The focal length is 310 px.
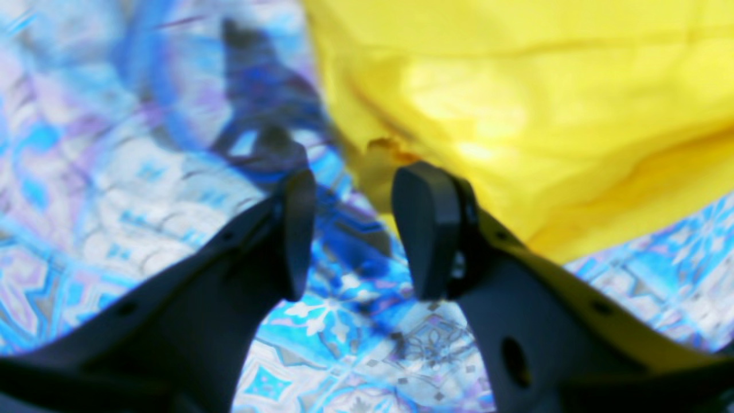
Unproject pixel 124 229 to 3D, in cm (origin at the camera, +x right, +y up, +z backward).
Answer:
(-13.2, -1.1, -16.4)

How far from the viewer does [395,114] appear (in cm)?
14.8

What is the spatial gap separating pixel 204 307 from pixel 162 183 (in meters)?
0.11

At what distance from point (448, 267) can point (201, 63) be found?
129mm

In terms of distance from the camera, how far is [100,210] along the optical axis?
0.16 metres

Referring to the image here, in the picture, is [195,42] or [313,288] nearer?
[195,42]

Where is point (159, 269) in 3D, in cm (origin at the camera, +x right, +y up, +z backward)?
(-12.2, -3.4, -17.6)

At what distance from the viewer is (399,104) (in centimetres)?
14.6

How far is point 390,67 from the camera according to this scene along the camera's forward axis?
0.14 meters

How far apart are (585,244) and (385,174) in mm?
120

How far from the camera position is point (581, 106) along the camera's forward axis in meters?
0.15

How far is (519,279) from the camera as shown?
72 millimetres

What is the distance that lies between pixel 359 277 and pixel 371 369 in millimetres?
86

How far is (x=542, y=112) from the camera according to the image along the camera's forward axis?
0.504 ft

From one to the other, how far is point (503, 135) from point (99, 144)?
0.20 meters

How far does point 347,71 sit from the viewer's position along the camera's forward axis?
0.14m

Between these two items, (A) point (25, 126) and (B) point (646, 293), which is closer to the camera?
(A) point (25, 126)

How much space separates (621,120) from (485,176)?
0.07 metres

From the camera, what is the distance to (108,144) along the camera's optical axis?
0.470ft

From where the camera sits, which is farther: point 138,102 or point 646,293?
point 646,293

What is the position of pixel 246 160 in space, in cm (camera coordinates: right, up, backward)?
(-6.2, 2.4, -15.1)
